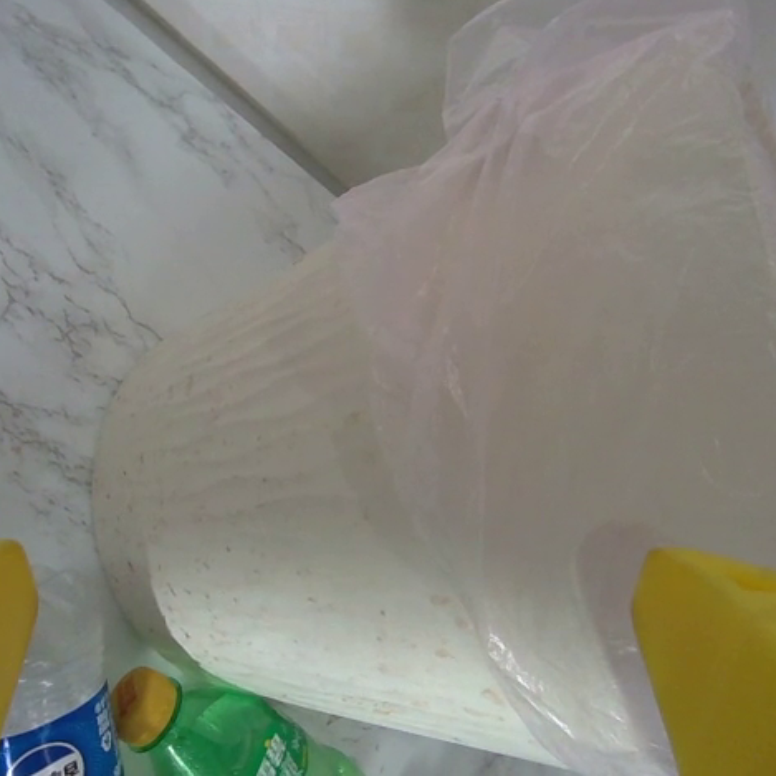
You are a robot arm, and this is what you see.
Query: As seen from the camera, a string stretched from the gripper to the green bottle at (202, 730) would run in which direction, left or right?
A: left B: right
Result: A
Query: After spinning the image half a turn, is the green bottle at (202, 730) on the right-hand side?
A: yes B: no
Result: A
